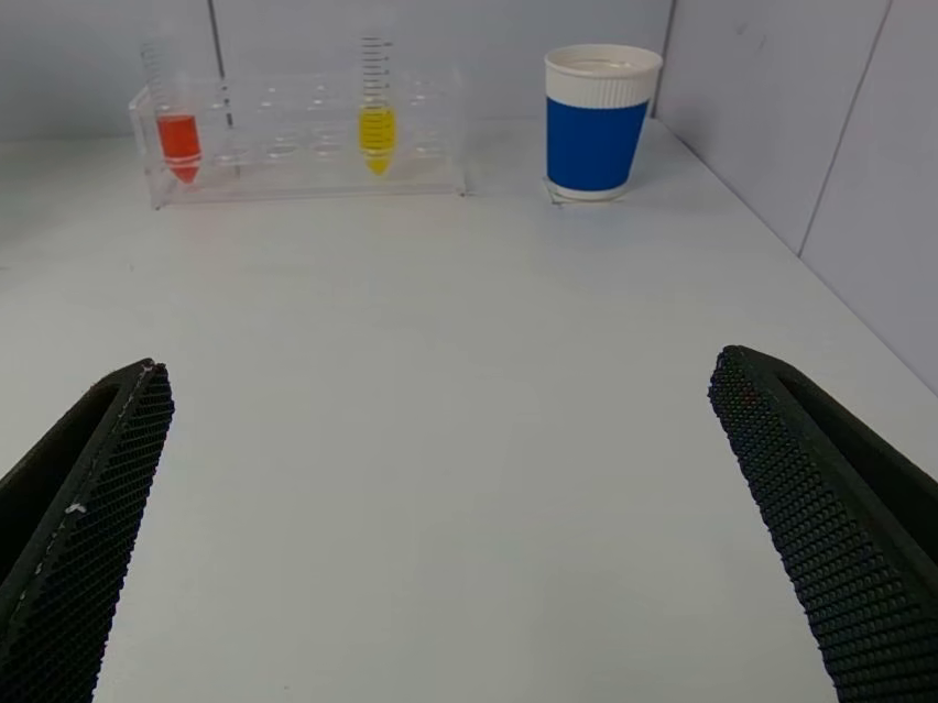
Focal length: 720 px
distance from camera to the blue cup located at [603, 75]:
45.4 cm
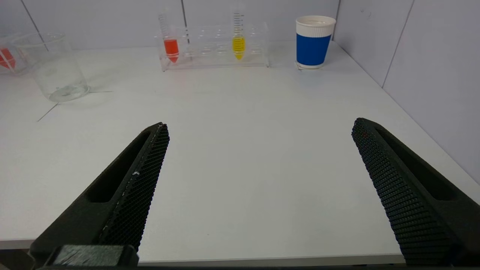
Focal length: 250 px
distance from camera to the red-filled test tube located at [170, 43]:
51.6 cm
